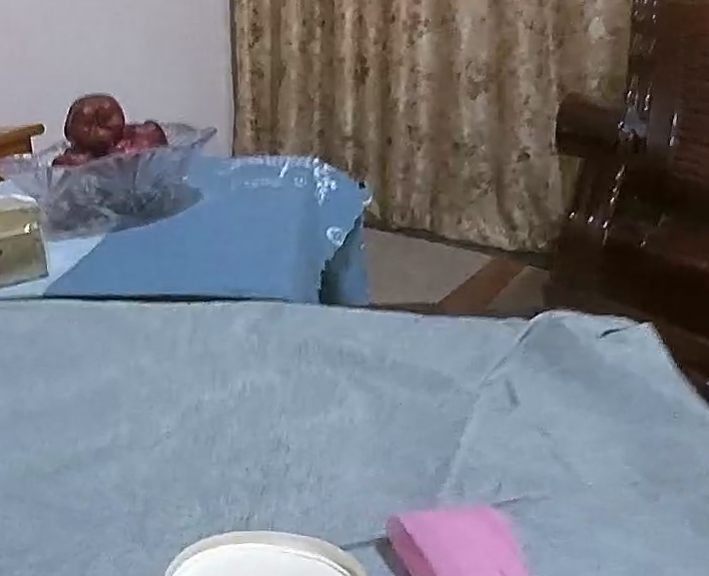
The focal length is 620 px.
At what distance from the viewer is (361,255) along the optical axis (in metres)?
1.11

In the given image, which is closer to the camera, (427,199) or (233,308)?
(233,308)

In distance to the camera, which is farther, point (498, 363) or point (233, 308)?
point (233, 308)

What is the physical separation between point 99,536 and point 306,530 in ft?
0.29

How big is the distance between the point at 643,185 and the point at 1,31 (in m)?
1.87

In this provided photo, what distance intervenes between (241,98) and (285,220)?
6.601 feet

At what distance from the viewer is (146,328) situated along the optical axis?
398 millimetres

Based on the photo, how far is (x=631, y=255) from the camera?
116.0 centimetres

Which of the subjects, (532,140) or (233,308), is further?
(532,140)

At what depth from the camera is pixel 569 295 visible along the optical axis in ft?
4.14

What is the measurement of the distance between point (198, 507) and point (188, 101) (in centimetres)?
227.5

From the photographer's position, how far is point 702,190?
4.948 feet

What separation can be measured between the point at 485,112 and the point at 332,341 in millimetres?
1881

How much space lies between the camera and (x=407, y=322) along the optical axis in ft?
1.32

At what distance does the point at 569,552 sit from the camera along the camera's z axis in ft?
0.73

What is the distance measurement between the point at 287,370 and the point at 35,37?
1785mm

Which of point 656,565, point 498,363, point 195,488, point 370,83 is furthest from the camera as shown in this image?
point 370,83

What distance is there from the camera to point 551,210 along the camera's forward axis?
207.8 centimetres

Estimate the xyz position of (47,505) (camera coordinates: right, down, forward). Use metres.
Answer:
(-0.138, 0.094, 0.239)

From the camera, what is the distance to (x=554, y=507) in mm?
248

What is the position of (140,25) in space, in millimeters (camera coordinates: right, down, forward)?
(-717, -984, 1988)

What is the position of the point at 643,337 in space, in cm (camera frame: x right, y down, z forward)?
(19.6, 2.4, 38.4)

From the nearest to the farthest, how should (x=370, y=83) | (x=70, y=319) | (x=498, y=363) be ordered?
(x=498, y=363) → (x=70, y=319) → (x=370, y=83)
